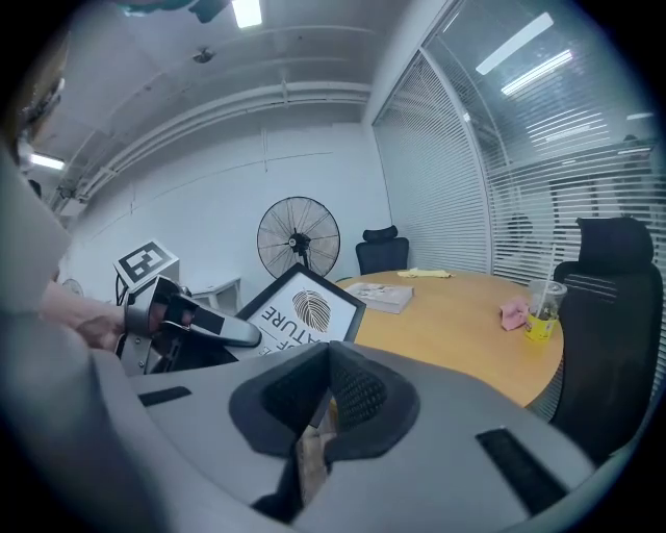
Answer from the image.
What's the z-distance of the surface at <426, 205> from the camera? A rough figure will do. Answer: 1.1 meters
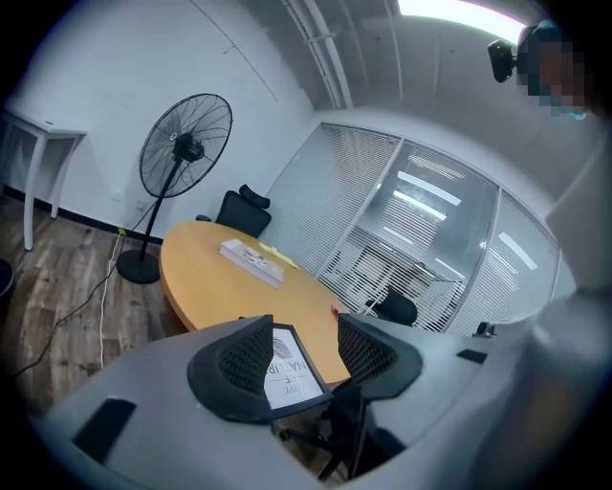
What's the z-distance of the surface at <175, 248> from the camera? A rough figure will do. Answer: 0.3 meters
